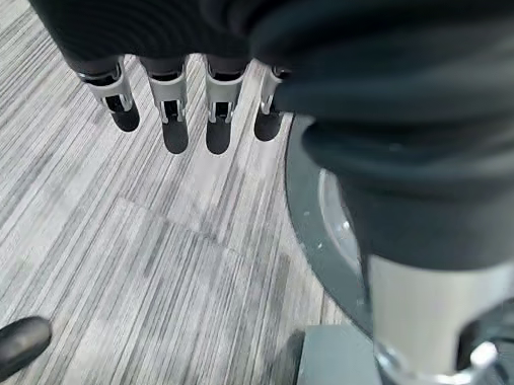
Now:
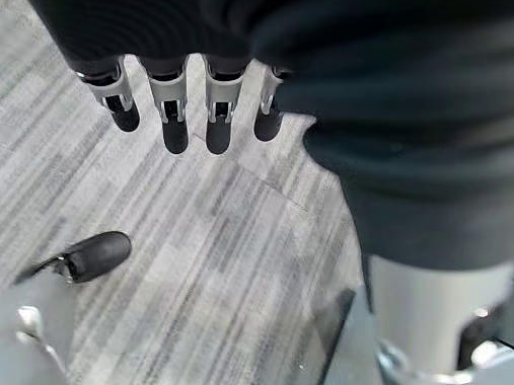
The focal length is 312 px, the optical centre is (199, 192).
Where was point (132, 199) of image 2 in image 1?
[51, 275]
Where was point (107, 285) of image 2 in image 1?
[26, 382]
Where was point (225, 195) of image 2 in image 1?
[158, 253]
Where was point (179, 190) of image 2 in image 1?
[106, 257]
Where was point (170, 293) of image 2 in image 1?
[104, 376]
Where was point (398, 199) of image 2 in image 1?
on the gripper
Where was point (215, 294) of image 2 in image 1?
[156, 367]
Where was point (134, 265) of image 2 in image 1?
[57, 353]
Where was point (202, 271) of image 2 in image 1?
[139, 343]
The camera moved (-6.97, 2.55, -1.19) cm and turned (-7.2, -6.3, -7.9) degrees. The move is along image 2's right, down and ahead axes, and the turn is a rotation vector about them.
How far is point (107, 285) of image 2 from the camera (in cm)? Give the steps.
Same point in image 1: (26, 382)
Lens distortion: small
Without the rotation = (26, 382) rotated by (7.2, 6.3, 7.9) degrees = (58, 304)
Shift in x = 58 - 107 = -49 px
Pixels from centre = 58 - 199 = -141 px
Depth = (focal length × move right - pixels from centre × move ahead) / shift = (312 × (-6.97) - (-141) × (-1.19)) / (-49) = (-2174.64 - 167.79) / (-49) = -2342.43 / (-49) = 47.8 cm
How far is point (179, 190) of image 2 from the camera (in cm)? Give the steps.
Same point in image 1: (106, 257)
Lens distortion: small
Without the rotation = (106, 257) rotated by (7.2, 6.3, 7.9) degrees = (138, 205)
Shift in x = 138 - 179 = -41 px
Pixels from centre = 138 - 199 = -61 px
Depth = (focal length × move right - pixels from centre × move ahead) / shift = (312 × (-6.97) - (-61) × (-1.19)) / (-41) = (-2174.64 - 72.59) / (-41) = -2247.23 / (-41) = 54.8 cm
